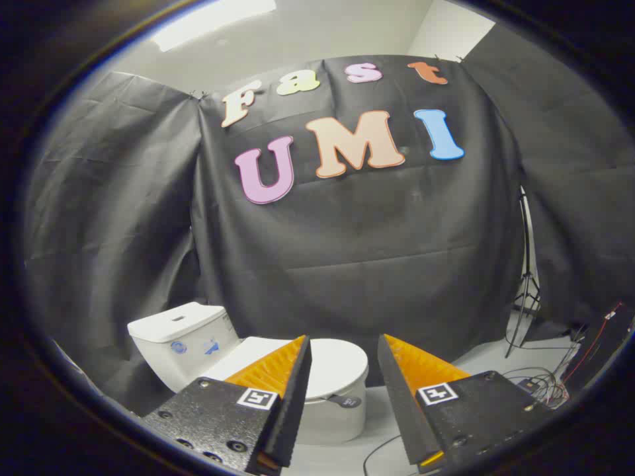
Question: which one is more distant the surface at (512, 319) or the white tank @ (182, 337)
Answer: The surface at (512, 319)

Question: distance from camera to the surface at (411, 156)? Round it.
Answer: Approx. 76 centimetres

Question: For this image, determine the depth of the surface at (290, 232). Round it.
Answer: Approx. 86 centimetres

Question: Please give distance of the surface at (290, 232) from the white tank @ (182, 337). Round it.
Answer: Approx. 61 centimetres

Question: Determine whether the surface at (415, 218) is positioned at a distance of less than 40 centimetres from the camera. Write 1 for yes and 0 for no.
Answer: 0

